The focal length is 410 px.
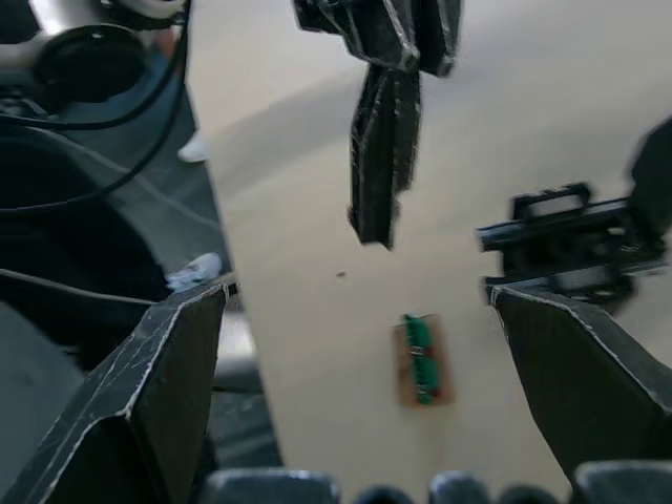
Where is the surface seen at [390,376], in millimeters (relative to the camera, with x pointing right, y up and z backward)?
(32, -74, -243)

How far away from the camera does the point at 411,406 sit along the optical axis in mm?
231

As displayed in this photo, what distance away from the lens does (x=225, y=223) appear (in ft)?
1.123

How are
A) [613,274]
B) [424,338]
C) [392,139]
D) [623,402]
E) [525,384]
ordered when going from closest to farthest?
[623,402] < [525,384] < [392,139] < [613,274] < [424,338]

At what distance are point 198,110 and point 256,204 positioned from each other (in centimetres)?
15.0

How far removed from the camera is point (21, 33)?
250 millimetres

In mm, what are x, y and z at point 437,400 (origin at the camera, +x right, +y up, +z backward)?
(56, -83, -228)

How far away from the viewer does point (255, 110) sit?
0.393 m

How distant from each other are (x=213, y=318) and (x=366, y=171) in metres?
0.073

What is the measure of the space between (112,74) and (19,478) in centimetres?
29.8

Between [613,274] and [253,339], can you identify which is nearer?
[613,274]

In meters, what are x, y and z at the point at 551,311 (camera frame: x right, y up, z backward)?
(0.043, -0.012, -0.082)

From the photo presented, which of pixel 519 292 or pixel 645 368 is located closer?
pixel 645 368

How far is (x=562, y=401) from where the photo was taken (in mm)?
77

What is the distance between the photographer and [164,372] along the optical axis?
0.067 m

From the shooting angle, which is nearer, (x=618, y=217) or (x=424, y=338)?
(x=618, y=217)

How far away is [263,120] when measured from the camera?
1.261ft

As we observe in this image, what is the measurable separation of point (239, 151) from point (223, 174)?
0.027 m

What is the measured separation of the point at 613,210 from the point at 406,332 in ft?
0.414

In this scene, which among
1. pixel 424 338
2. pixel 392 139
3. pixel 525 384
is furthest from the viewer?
pixel 424 338

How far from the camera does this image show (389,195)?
149 millimetres

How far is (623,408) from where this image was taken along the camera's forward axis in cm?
6.3
